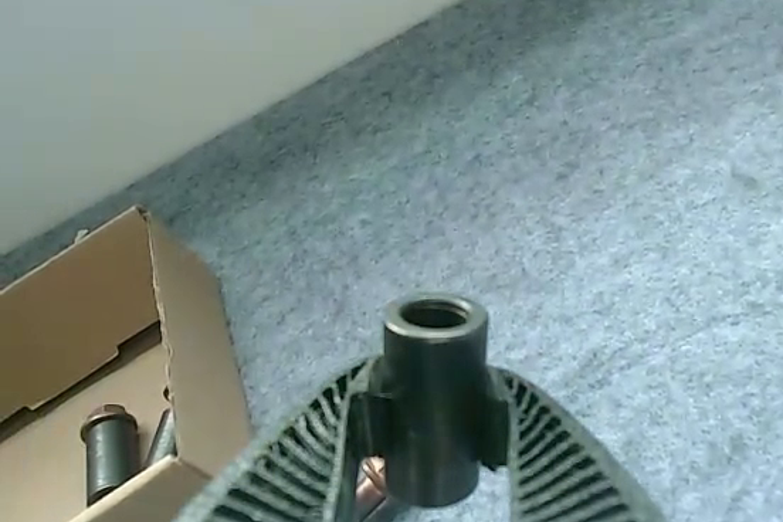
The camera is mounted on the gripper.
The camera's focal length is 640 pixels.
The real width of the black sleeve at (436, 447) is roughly 2.3 cm.
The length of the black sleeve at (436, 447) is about 3.7 cm.
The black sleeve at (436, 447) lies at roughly 10.7 cm from the camera.
